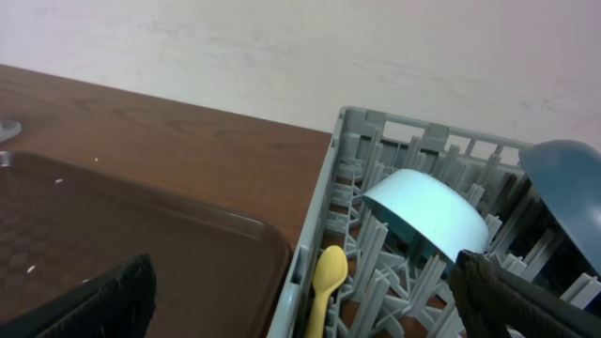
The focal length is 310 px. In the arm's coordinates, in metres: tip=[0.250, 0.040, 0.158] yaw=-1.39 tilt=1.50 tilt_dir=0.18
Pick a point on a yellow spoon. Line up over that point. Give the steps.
Yellow spoon: at (329, 276)
Where the gripper would land: below the image
Gap right in the image ≈ 0.043 m
Gap up in the image ≈ 0.128 m
Image right, in the arm's axes = (cos(yaw), sin(yaw)) = (cos(-1.39), sin(-1.39)) = (0.180, -0.984)
Image up, in the arm's axes = (-sin(yaw), cos(yaw)) = (0.984, 0.180)
Move = gap right * image right + gap up * image up = 0.043 * (0.180, -0.984) + 0.128 * (0.984, 0.180) = (0.134, -0.019) m
New position = tip + move = (0.250, 0.040) + (0.134, -0.019) = (0.384, 0.021) m
Length of the move = sqrt(0.134^2 + (-0.019)^2) = 0.135 m
Lined up already (within 0.02 m)? 0.135 >= 0.02, so no
